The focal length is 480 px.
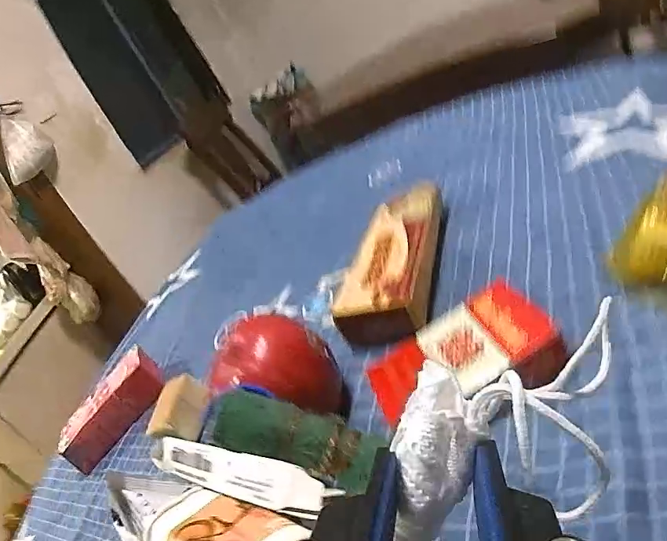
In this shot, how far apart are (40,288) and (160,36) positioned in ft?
4.199

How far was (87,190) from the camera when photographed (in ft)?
4.742

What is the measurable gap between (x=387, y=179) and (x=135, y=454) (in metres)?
0.352

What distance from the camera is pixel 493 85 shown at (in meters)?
0.881

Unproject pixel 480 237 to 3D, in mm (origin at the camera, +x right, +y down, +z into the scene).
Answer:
(95, -23, 305)

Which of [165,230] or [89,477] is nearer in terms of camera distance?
[89,477]

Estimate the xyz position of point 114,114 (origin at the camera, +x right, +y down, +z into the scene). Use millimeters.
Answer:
(-863, -614, 1656)

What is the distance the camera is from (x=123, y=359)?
43.2 centimetres

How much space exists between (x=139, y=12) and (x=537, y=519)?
8.111ft

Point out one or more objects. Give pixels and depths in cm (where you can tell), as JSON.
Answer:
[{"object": "brown box", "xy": [391, 264], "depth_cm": 28.9}, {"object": "red round lid", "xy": [277, 362], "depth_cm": 23.0}, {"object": "green scrap", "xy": [277, 437]}, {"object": "white mesh pouch", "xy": [434, 456]}]

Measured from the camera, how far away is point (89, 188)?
1455mm

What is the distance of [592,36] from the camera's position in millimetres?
813

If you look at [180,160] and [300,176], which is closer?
[300,176]

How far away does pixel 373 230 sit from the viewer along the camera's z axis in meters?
0.337

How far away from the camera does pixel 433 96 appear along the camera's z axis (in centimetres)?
94.9

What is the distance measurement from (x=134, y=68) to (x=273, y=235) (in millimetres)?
1735

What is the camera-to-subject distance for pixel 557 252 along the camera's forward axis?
9.77 inches

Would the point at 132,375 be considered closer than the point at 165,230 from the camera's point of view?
Yes
